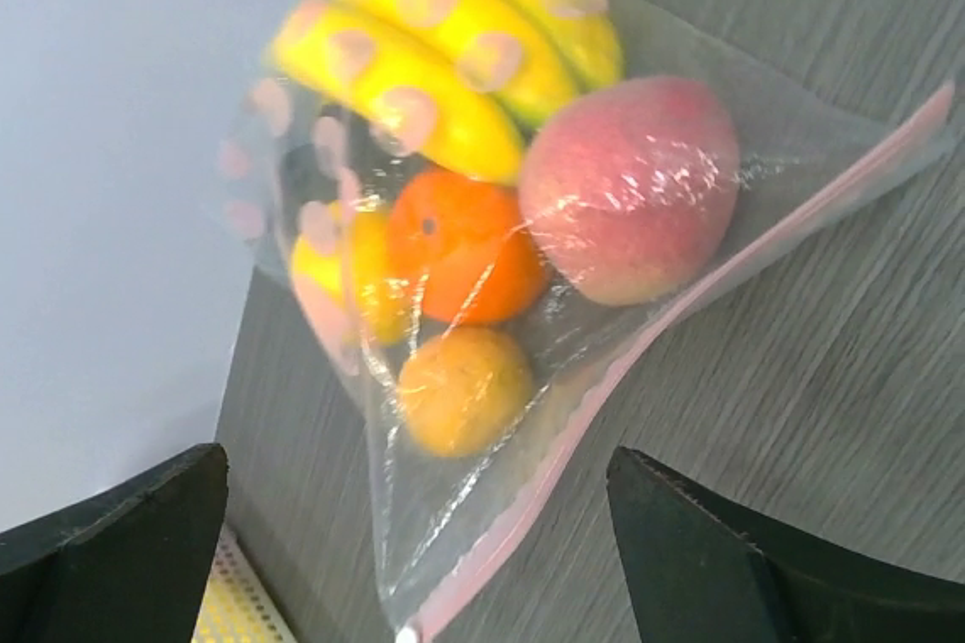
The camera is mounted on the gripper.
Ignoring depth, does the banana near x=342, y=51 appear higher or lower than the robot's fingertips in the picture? higher
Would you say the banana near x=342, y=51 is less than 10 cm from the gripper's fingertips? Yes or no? no
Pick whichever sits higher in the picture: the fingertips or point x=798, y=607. the fingertips
